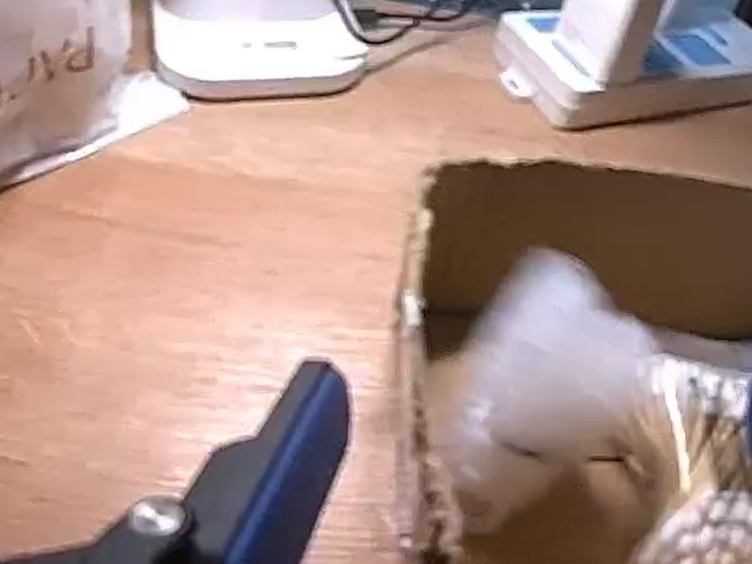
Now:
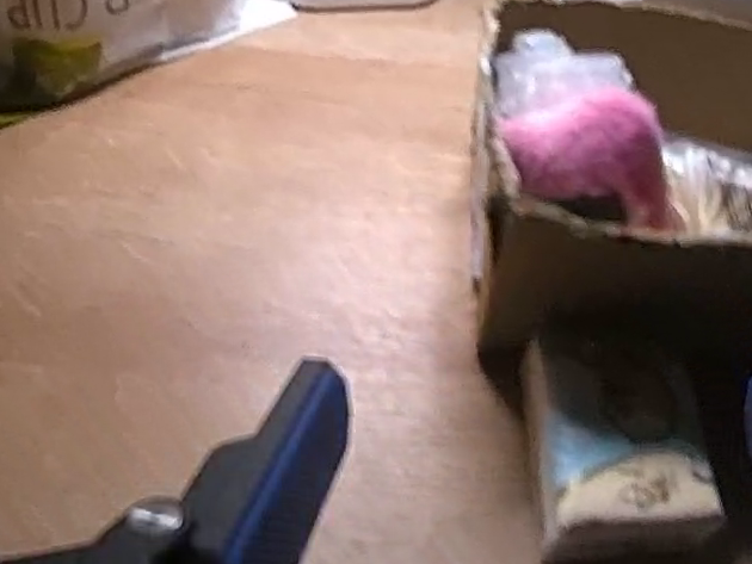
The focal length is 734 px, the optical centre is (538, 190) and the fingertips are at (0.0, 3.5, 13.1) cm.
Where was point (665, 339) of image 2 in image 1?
out of view
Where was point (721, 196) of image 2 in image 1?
[704, 429]
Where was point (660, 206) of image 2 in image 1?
[630, 467]
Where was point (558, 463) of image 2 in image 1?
out of view
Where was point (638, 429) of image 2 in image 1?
out of view
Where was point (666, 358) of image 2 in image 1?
out of view
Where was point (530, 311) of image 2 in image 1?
out of view
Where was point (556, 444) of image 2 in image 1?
out of view
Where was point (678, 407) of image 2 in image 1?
out of view
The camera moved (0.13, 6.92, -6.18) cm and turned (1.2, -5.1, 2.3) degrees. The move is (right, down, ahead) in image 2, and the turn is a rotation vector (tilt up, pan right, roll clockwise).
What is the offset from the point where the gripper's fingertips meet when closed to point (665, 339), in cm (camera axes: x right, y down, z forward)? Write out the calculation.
In image 1: out of view, so can't triangulate
Depth by eye ≈ 22.1 cm
Right of the camera = (x - centre x) * depth / focal length = (665 - 538) * 22.1 / 734 = 3.8 cm
Down from the camera = (y - centre y) * depth / focal length = (339 - 190) * 22.1 / 734 = 4.5 cm
Offset = (right, down, depth) - fingertips = (3.8, 4.5, 22.1) - (0.0, 3.5, 13.1) = (3.8, 1.0, 9.0) cm
Would the fingertips close on that exact spot? no
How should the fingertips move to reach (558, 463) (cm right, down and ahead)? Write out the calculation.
In image 1: out of view, so can't triangulate
Depth by eye ≈ 18.0 cm
Right of the camera ≈ 0.5 cm
Down from the camera ≈ 7.0 cm
Offset = (right, down, depth) - fingertips = (0.5, 7.0, 18.0) - (0.0, 3.5, 13.1) = (0.5, 3.5, 4.9) cm
Would the fingertips close on that exact spot? no
